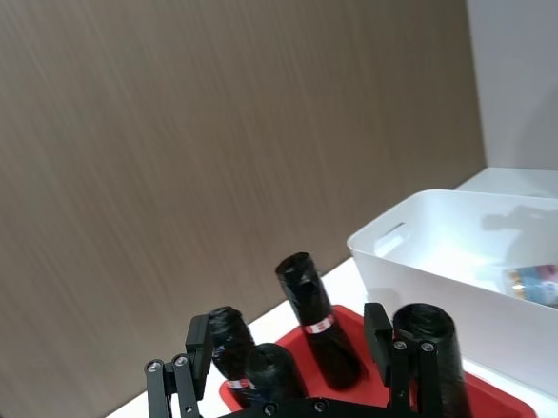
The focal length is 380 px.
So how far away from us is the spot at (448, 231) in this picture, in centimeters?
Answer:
The depth is 59.4 cm.
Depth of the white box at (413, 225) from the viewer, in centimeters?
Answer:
About 59.7 cm.
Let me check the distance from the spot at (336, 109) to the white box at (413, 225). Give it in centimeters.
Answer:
roughly 22.9 cm
